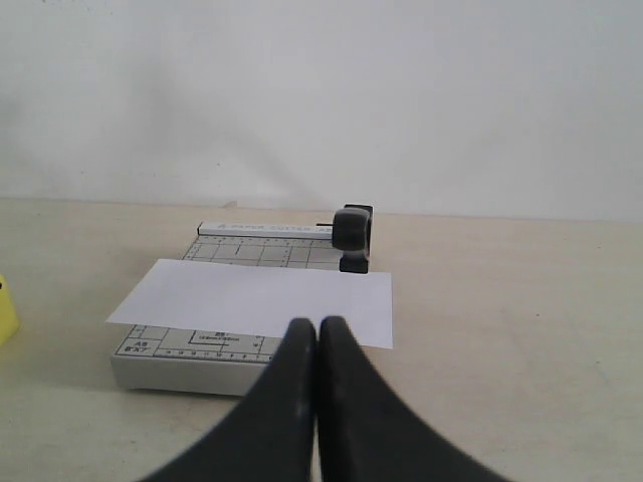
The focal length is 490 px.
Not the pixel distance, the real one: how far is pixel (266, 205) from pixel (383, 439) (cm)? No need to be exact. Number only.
65
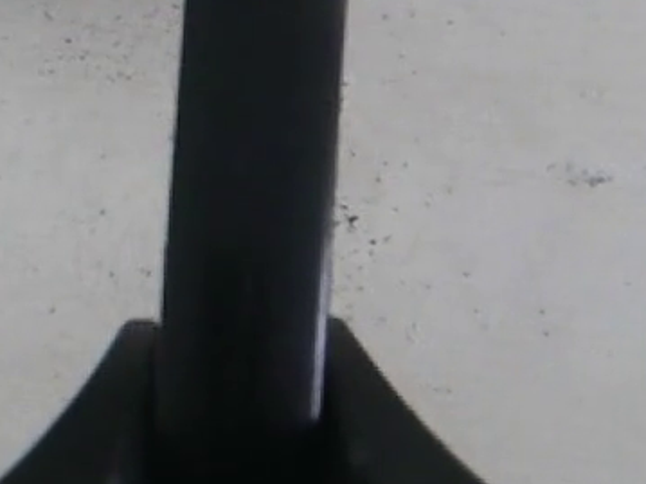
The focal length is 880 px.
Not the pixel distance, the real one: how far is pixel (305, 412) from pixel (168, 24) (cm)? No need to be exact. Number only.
9
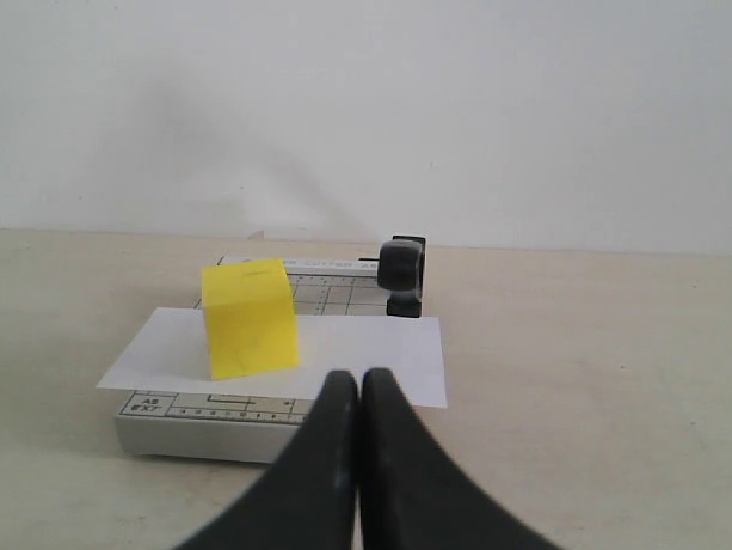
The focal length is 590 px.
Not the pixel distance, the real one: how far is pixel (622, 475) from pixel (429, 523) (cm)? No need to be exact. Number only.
37
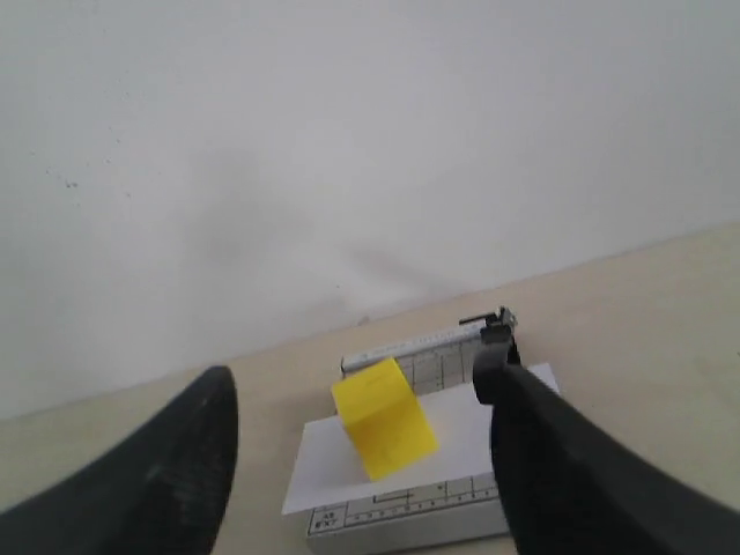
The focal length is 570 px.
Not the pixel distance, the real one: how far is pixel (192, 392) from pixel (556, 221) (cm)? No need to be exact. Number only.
63
